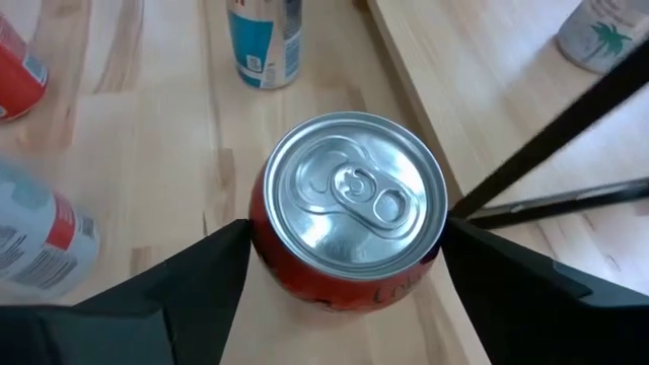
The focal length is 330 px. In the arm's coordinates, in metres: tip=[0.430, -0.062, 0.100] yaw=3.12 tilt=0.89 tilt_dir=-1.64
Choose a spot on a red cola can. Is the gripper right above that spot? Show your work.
Red cola can: at (350, 207)
Spot straight below the gripper: (354, 235)
Error right in the picture ≈ -0.004 m
Error up in the picture ≈ 0.001 m
Picture right, in the arm's axes = (cos(yaw), sin(yaw)) = (cos(3.12), sin(3.12)) = (-1.000, 0.022)
Picture up, in the arm's axes = (-sin(yaw), cos(yaw)) = (-0.022, -1.000)
Move = error right × picture right + error up × picture up = -0.004 × (-1.000, 0.022) + 0.001 × (-0.022, -1.000) = (0.004, -0.001) m
New position = tip + move = (0.430, -0.062) + (0.004, -0.001) = (0.434, -0.063) m
Length of the move = √(0.004² + (-0.001)²) = 0.004 m
Lined up (within 0.02 m)? 0.004 < 0.02, so yes
